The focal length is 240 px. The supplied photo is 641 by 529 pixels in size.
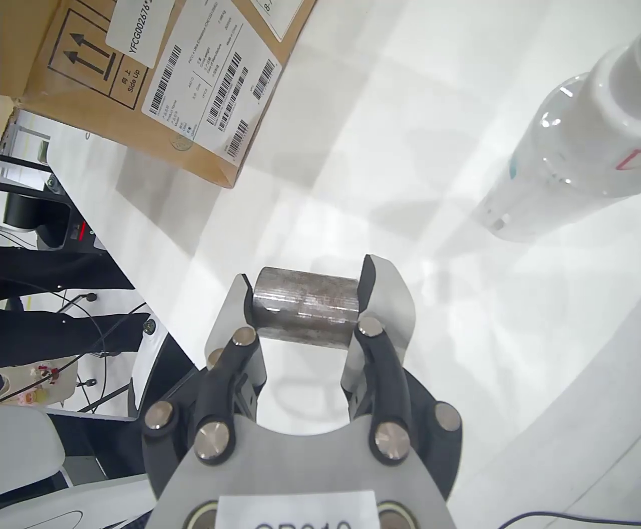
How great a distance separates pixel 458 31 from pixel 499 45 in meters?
0.030

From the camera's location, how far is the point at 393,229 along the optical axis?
177 millimetres

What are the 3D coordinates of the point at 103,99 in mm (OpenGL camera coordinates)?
(-128, 105, -136)

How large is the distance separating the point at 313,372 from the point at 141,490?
1.854 ft

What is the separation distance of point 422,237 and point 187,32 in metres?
0.216

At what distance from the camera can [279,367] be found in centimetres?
22.7

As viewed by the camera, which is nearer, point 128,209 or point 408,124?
point 408,124

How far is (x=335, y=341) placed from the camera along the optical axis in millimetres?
114

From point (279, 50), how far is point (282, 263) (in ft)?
0.645

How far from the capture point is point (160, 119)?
167 mm

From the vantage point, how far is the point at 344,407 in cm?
19.6

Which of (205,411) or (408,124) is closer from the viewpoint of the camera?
(205,411)

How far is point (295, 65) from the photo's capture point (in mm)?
216

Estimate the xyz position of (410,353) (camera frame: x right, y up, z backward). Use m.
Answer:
(0.070, -0.061, -0.172)

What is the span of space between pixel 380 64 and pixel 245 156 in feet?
0.481

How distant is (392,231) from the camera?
0.177 metres

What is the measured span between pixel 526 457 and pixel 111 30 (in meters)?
0.356

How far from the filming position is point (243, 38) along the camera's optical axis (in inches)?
7.01

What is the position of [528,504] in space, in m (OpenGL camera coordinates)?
(0.139, -0.150, -0.138)

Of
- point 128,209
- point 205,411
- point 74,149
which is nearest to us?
point 205,411

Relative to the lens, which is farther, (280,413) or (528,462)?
(280,413)

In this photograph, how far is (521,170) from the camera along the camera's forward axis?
0.082 metres

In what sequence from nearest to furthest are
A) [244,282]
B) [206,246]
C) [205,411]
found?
[205,411] < [244,282] < [206,246]
